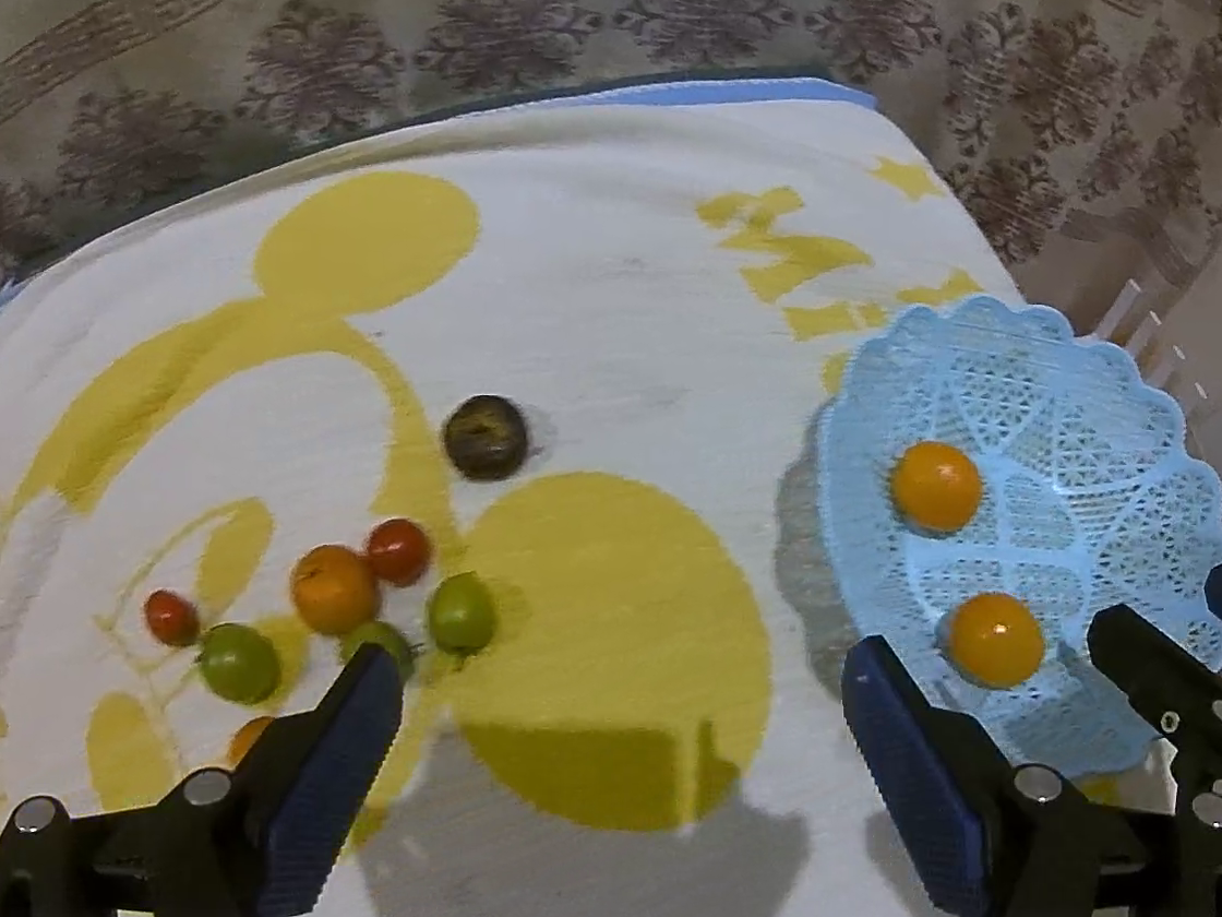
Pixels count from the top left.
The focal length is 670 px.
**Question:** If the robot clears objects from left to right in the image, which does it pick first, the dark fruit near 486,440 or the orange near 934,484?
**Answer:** The dark fruit

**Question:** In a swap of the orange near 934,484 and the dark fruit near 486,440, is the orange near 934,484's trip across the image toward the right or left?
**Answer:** Left

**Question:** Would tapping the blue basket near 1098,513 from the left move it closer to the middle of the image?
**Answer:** No

